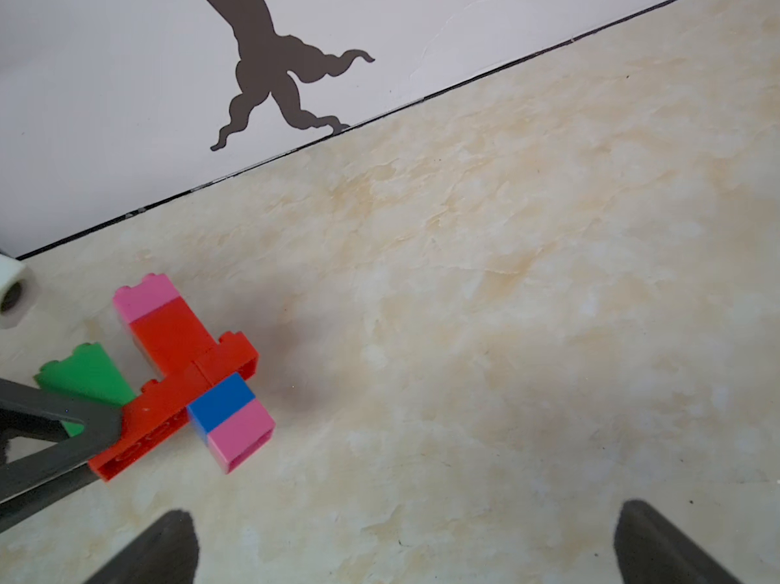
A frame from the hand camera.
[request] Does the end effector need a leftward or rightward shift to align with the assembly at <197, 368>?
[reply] left
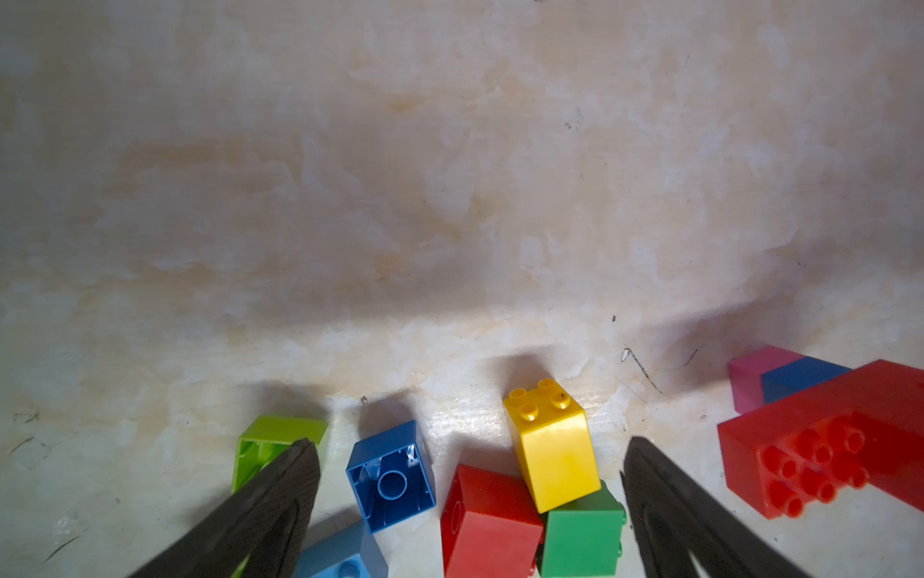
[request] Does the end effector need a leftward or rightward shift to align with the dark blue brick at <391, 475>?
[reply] left
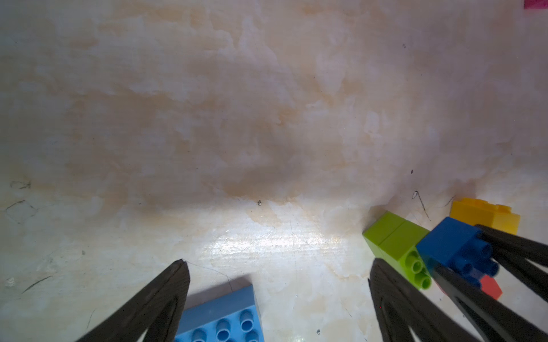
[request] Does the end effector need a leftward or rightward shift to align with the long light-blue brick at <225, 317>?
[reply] left
